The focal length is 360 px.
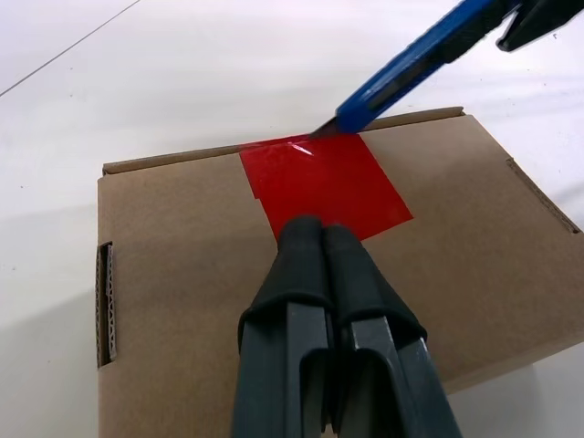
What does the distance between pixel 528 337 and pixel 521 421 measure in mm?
58

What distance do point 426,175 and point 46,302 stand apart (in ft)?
0.546

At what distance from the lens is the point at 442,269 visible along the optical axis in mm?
112

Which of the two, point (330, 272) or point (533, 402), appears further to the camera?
point (533, 402)

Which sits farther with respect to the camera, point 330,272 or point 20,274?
point 20,274

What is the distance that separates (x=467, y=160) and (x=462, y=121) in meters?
0.024

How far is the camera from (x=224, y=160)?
128 mm

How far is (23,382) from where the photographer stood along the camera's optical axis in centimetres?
13.4

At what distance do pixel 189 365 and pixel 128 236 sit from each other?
0.150ft

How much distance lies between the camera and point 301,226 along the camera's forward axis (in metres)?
0.099

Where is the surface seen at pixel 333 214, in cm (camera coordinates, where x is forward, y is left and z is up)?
(12.2, -1.5, 0.2)

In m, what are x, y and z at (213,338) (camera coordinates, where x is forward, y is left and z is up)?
(0.092, 0.020, -0.030)

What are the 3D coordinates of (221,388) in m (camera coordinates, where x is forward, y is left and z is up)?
(0.084, 0.016, -0.040)

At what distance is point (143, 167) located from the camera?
0.126 m

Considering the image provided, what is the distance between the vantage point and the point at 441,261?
11.4 cm

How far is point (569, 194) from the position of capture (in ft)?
0.688

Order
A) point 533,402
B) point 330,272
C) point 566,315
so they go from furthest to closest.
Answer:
point 533,402
point 566,315
point 330,272

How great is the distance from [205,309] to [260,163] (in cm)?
5.7

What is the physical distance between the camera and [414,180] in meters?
0.135

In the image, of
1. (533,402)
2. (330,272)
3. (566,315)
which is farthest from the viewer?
(533,402)

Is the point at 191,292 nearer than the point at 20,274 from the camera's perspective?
Yes

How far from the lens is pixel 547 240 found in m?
0.121

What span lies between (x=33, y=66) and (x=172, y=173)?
8.47 inches
